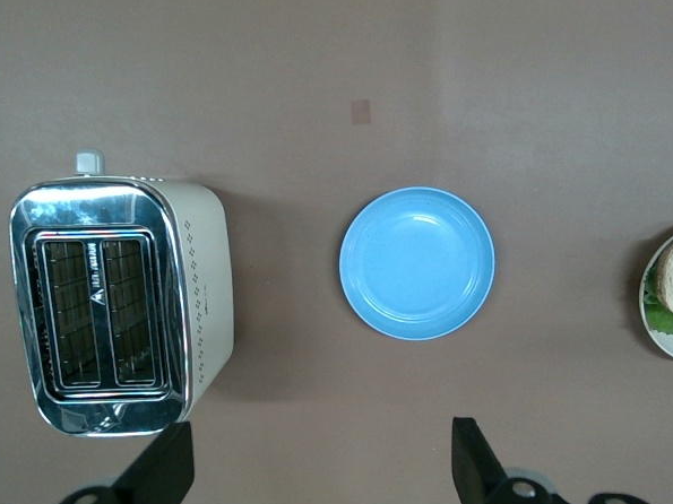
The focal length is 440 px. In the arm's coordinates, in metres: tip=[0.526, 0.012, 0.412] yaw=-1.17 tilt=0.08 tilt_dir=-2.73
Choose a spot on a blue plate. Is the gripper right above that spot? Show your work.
Blue plate: pixel (415, 255)
Spot straight below the gripper: (344, 260)
Gap right in the picture ~ 0.092 m
Gap up in the picture ~ 0.002 m
Picture right, in the arm's axes = (cos(yaw), sin(yaw)) = (cos(-1.17), sin(-1.17)) = (0.390, -0.921)
Picture up, in the arm's axes = (-sin(yaw), cos(yaw)) = (0.921, 0.390)
Move = gap right * picture right + gap up * picture up = 0.092 * (0.390, -0.921) + 0.002 * (0.921, 0.390) = (0.038, -0.084) m
Target = tip + move = (0.526, 0.012) + (0.038, -0.084) = (0.564, -0.072) m
Length of the move = sqrt(0.038**2 + (-0.084)**2) = 0.092 m
Lined up (within 0.02 m)? 0.092 >= 0.02, so no
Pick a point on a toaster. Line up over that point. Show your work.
Toaster: pixel (121, 261)
Spot straight below the gripper: (344, 260)
Gap right in the picture ~ -0.207 m
Gap up in the picture ~ 0.026 m
Picture right, in the arm's axes = (cos(yaw), sin(yaw)) = (cos(-1.17), sin(-1.17)) = (0.390, -0.921)
Picture up, in the arm's axes = (-sin(yaw), cos(yaw)) = (0.921, 0.390)
Move = gap right * picture right + gap up * picture up = -0.207 * (0.390, -0.921) + 0.026 * (0.921, 0.390) = (-0.057, 0.201) m
Target = tip + move = (0.526, 0.012) + (-0.057, 0.201) = (0.469, 0.213) m
Length of the move = sqrt((-0.057)**2 + 0.201**2) = 0.209 m
Lined up before the move (within 0.02 m)? 0.209 >= 0.02, so no
